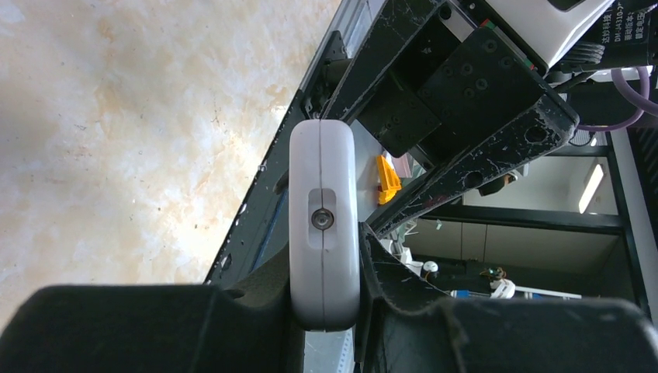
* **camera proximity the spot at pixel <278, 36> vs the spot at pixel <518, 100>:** the spot at pixel <518, 100>
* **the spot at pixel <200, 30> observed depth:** 0.316 m
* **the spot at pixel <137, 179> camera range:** 0.265 m
